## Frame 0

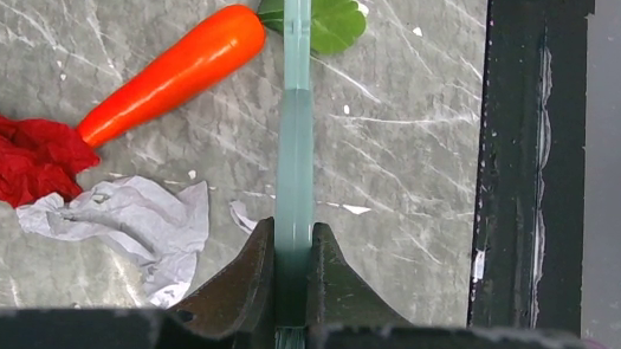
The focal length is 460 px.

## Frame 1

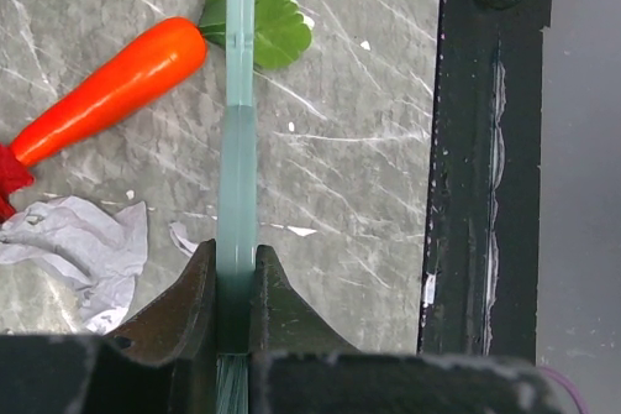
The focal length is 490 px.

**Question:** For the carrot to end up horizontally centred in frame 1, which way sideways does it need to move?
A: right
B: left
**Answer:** A

